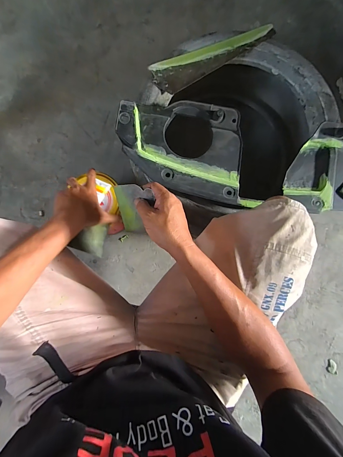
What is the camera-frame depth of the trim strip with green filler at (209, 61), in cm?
60.8
